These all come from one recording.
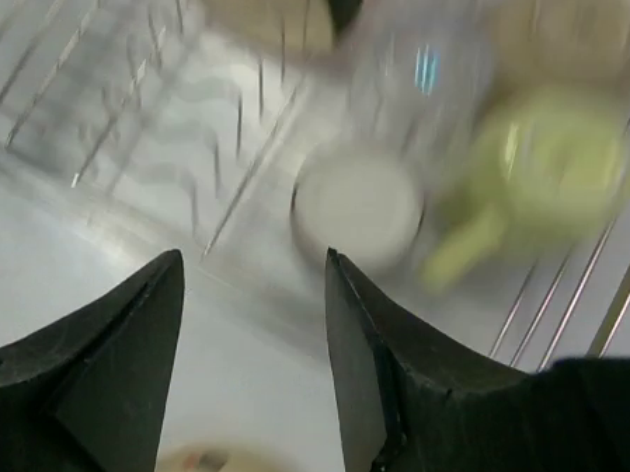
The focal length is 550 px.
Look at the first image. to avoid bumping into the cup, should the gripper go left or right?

left

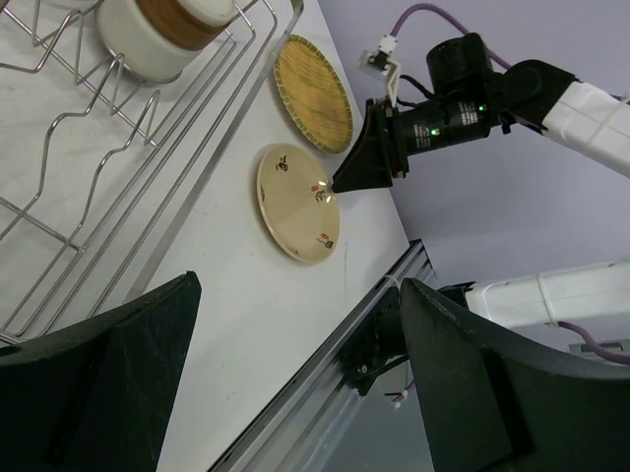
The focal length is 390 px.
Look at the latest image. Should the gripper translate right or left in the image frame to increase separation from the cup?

right

